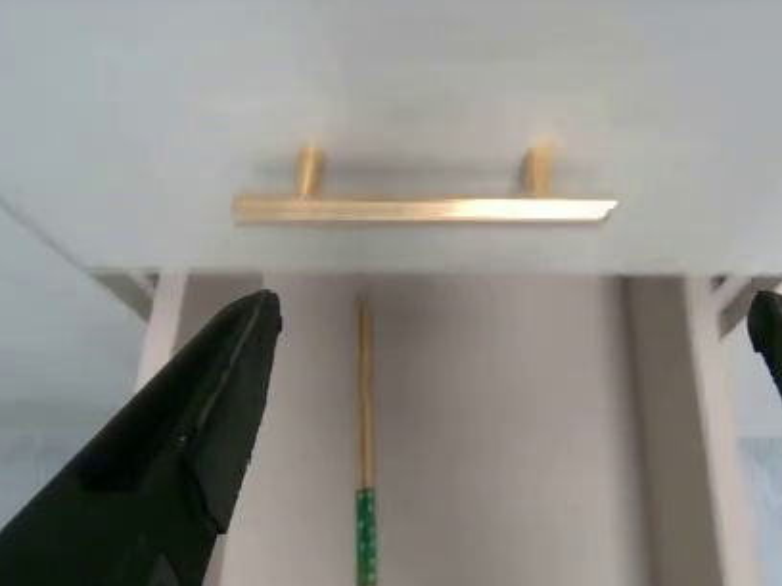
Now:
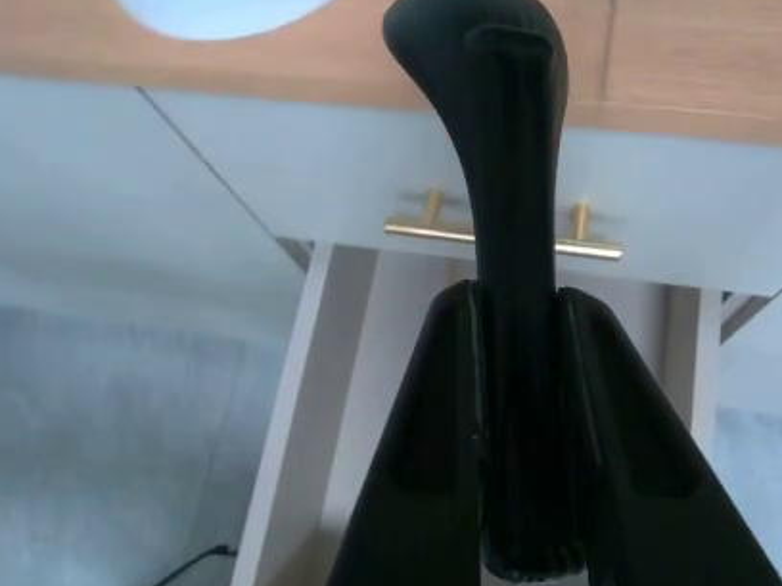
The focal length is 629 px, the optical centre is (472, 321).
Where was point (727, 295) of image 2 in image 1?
[720, 282]
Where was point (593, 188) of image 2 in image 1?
[554, 115]
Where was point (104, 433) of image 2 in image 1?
out of view
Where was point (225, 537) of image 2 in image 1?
out of view
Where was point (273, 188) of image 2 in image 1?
[55, 174]
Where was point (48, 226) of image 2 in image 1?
out of view
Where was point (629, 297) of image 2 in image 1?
[583, 314]
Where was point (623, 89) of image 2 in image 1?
out of view
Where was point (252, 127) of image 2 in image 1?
out of view
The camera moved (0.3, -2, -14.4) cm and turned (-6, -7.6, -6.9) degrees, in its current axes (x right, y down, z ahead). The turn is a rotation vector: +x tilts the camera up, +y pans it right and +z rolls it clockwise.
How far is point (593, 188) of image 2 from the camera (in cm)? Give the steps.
Match in image 1: (554, 115)
Lens distortion: small
Corrected for the turn = (554, 115) rotated by (6, 7.6, 6.9) degrees = (676, 49)
Shift in y = 49 - 188 = -139 px
Pixels from centre = 49 - 321 = -272 px
Depth = (focal length * move down - pixels from centre * move ahead) / shift = (629 * (-2) - (-272) * (-14.4)) / (-139) = (-1258 - 3916.8) / (-139) = -5174.8 / (-139) = 37.2 cm
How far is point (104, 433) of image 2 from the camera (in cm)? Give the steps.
Match in image 1: out of view, so can't triangulate
Estimated depth: about 105.1 cm
